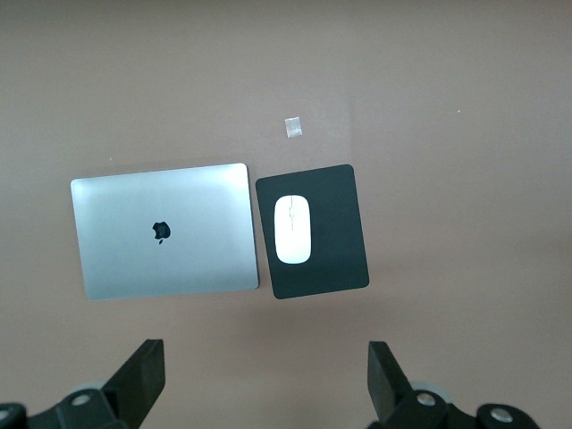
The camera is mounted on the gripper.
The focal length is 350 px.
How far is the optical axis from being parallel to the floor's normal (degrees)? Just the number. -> 6
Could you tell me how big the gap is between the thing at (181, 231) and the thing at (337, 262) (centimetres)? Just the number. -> 1.1
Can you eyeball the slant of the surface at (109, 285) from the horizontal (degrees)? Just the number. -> 3
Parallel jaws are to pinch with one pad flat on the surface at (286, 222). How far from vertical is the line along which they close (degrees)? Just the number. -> 5
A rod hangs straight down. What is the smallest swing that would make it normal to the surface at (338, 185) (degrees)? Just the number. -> 0
